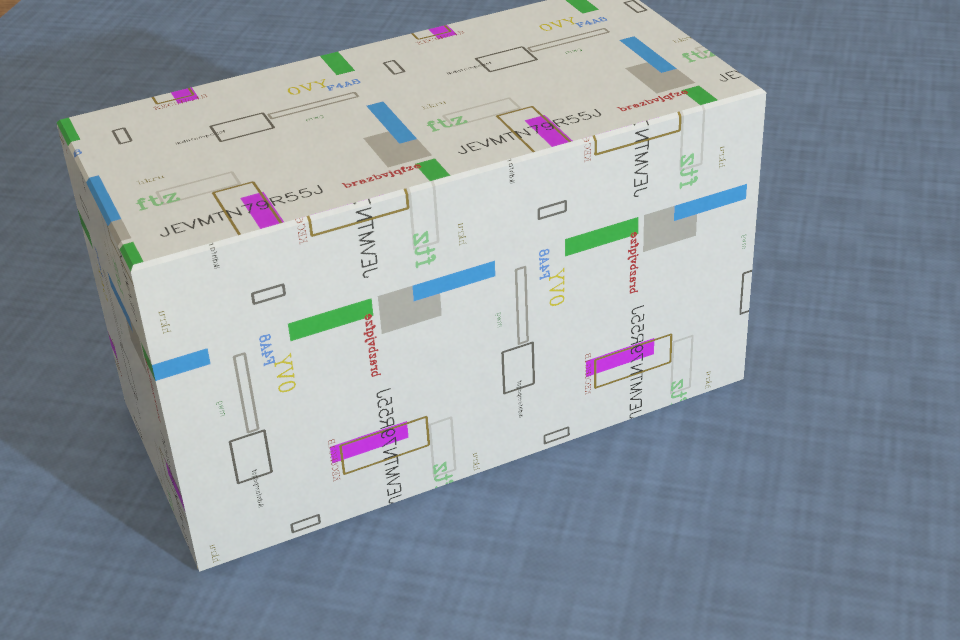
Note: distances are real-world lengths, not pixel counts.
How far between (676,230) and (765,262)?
82mm

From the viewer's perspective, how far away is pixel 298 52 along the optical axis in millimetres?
500

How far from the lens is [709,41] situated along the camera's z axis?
49.2 cm

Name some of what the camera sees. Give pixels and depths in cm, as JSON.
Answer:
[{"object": "box", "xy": [417, 258], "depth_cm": 28.6}]

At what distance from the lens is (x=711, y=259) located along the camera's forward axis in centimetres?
32.2

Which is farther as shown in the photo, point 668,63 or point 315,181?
point 668,63

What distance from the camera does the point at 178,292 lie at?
267 mm

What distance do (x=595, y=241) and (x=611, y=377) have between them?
0.125ft

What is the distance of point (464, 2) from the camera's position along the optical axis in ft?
1.725

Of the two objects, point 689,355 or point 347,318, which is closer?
point 347,318

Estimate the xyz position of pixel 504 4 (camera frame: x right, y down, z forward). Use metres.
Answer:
(0.009, -0.112, 0.523)

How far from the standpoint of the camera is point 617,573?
301mm

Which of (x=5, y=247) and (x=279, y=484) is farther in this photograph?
(x=5, y=247)

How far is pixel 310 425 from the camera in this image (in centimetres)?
29.7

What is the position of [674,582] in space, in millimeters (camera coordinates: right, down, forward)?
(40, 53, 298)

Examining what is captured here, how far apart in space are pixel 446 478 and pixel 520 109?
0.271ft

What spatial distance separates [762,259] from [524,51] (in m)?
0.103

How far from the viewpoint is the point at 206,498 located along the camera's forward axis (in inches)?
11.64
